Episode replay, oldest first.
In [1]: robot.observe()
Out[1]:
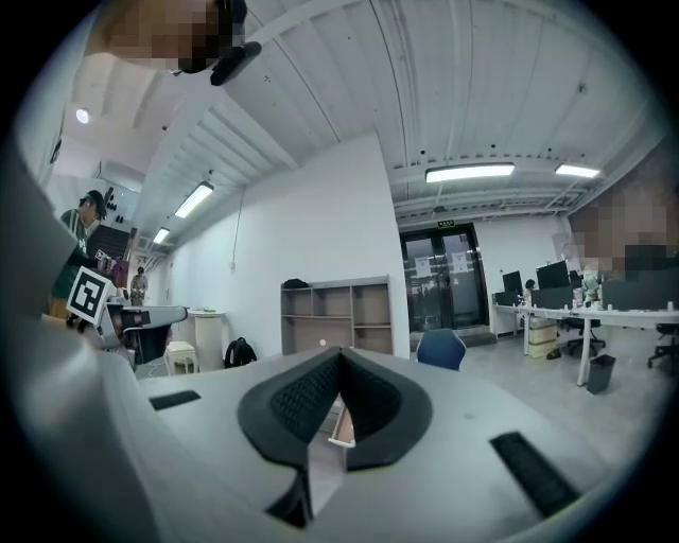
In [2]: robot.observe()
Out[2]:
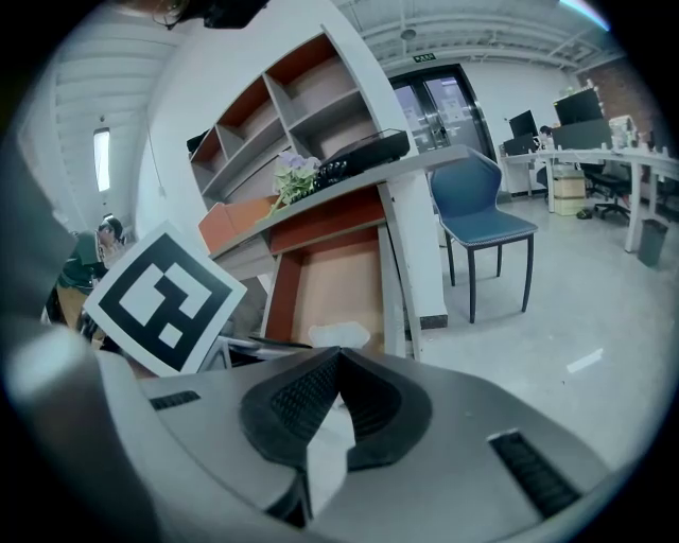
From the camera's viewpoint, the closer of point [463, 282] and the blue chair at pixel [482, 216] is the blue chair at pixel [482, 216].
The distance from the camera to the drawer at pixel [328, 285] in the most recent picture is 26.8 cm.
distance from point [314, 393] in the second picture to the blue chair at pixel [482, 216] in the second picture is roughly 105.0 cm
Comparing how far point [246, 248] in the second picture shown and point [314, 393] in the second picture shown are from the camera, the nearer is point [314, 393] in the second picture shown.
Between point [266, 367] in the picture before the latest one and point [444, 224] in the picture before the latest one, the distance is 349.6 cm.
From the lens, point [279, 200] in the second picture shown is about 26.6 cm away.
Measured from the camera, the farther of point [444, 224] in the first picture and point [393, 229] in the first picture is point [444, 224] in the first picture.
